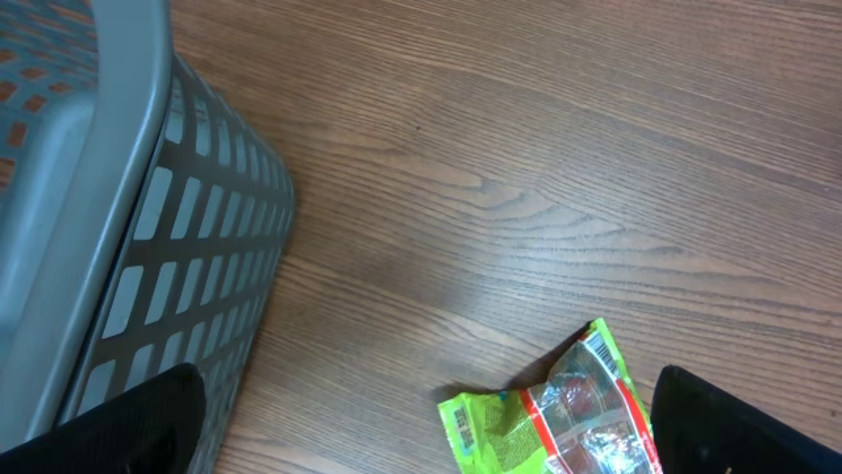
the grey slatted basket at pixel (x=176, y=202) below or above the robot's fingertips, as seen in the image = above
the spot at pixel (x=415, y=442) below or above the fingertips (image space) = below
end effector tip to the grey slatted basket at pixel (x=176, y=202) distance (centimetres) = 12.6
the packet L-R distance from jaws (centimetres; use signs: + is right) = 11.4
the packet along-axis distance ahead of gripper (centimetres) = 16.7
